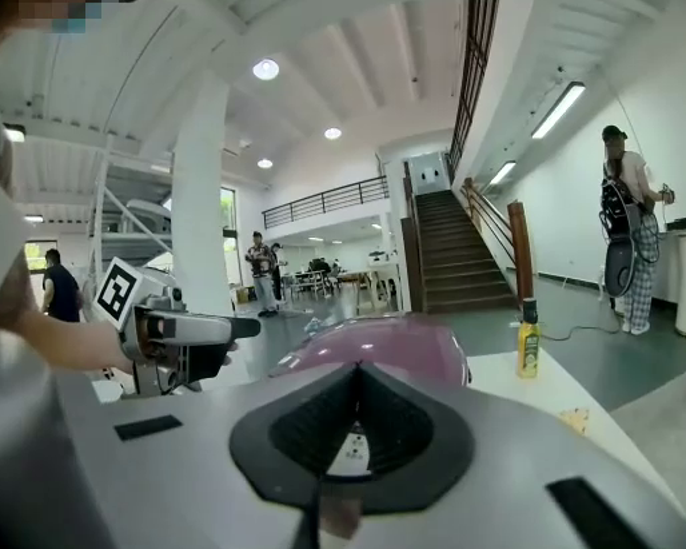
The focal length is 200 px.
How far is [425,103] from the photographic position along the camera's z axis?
5.316m

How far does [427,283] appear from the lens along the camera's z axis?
2.894 m

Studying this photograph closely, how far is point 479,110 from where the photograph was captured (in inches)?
73.78

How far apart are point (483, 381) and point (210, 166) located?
68.00 inches

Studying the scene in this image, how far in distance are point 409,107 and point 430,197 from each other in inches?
140.77

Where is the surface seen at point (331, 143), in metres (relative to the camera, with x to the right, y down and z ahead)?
(-0.526, -5.074, 6.971)

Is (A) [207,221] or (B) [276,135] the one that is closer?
(A) [207,221]

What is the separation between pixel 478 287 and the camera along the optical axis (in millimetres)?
2453

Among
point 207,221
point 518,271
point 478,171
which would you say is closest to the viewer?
point 207,221

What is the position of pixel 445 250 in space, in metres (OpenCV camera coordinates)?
(1.858, -0.432, 3.369)

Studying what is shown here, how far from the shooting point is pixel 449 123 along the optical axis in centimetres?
519.2

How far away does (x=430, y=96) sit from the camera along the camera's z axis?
5077 millimetres

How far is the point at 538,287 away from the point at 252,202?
9677mm

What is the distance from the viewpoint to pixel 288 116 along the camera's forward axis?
18.925ft

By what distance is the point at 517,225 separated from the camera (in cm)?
181.2

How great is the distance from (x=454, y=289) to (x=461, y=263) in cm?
58.7

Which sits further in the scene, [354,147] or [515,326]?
[354,147]
